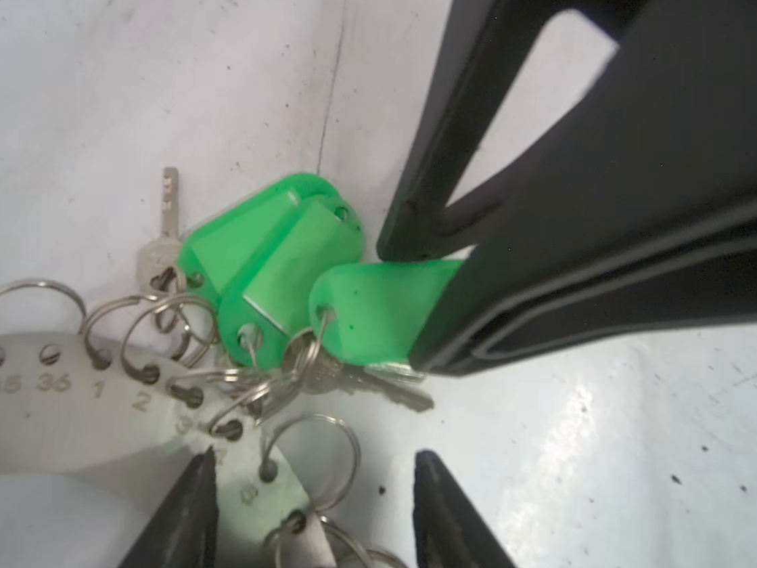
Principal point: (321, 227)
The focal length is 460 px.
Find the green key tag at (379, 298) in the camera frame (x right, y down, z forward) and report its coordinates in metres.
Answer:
(0.014, 0.016, 0.100)
